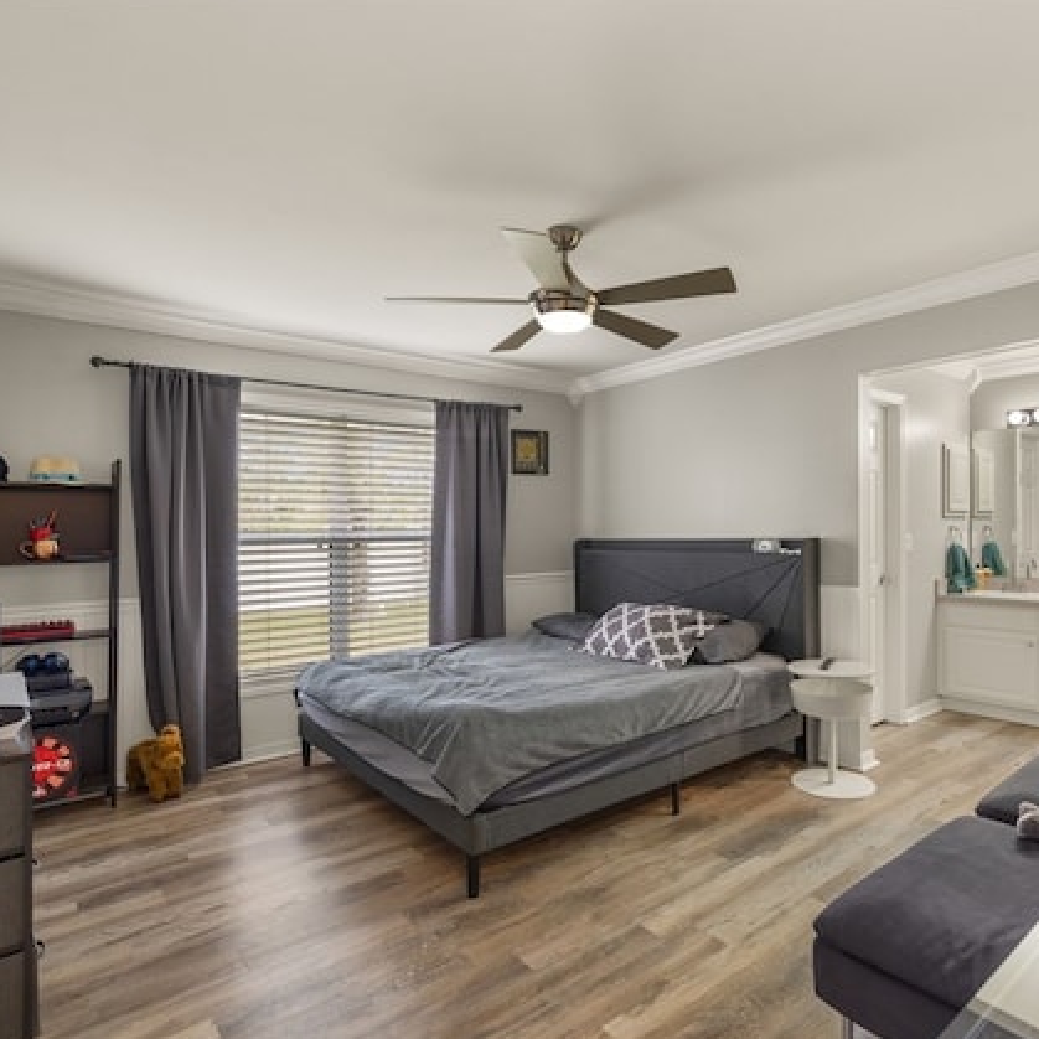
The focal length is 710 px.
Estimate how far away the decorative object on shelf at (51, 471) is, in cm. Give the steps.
Edge pixels: (29, 468), (80, 470)
Real span ≈ 25.1 cm
Span in pixels = √((80 - 29)² + (470 - 468)²) = 51 px
Distance from the camera = focal length · real span / span in pixels = 710 · 25.1 / 51 = 349.4 cm
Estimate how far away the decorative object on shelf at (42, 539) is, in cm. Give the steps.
Edge pixels: (50, 510), (50, 561)
Real span ≈ 24.9 cm
Span in pixels = 561 - 510 = 51 px
Distance from the camera = focal length · real span / span in pixels = 710 · 24.9 / 51 = 346.6 cm
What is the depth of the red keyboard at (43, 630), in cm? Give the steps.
Edge pixels: (0, 636), (76, 628)
Real span ≈ 37.1 cm
Span in pixels = √((76 - 0)² + (636 - 628)²) = 76 px
Distance from the camera = focal length · real span / span in pixels = 710 · 37.1 / 76 = 346.6 cm
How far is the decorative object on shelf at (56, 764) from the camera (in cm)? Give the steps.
Edge pixels: (51, 735), (51, 800)
Real span ≈ 30.8 cm
Span in pixels = 800 - 735 = 65 px
Distance from the camera = focal length · real span / span in pixels = 710 · 30.8 / 65 = 336.4 cm
